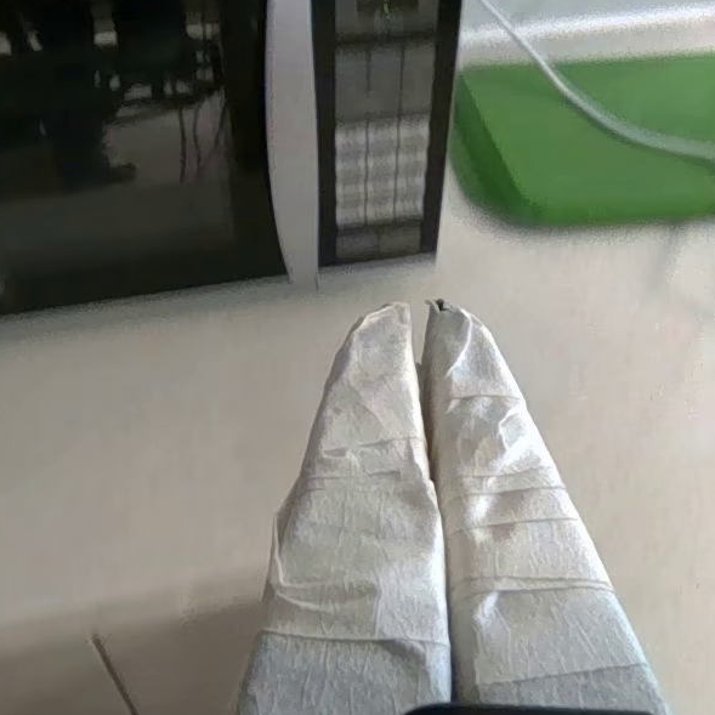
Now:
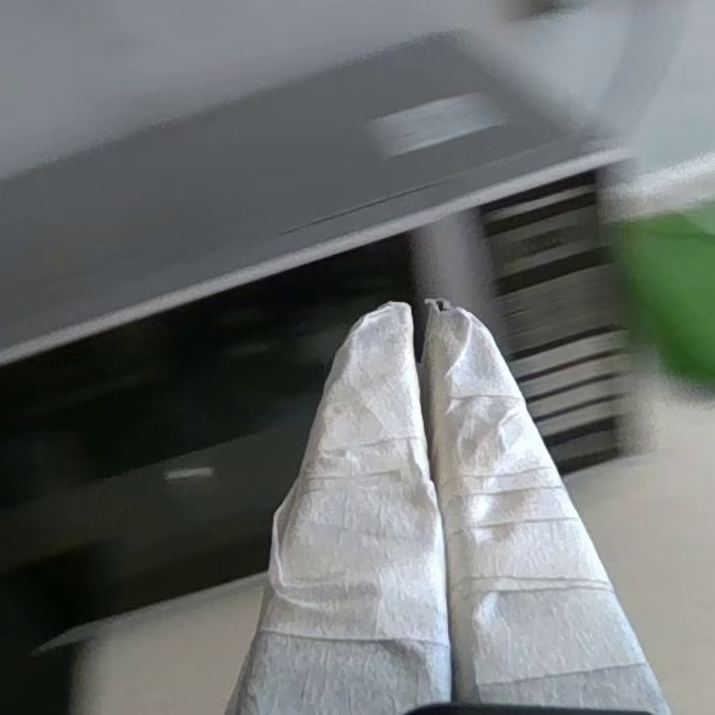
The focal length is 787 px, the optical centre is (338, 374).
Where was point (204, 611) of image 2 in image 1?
out of view
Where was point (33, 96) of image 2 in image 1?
out of view
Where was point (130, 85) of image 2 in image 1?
out of view
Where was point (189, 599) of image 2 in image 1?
out of view
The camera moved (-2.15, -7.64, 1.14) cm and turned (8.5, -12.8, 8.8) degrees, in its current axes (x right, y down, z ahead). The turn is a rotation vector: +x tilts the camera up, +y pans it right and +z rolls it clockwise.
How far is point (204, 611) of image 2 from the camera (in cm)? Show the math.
Match in image 1: out of view, so can't triangulate
Depth: about 60.2 cm
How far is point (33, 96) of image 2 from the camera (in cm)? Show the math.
Match in image 1: out of view, so can't triangulate
Depth: about 75.5 cm
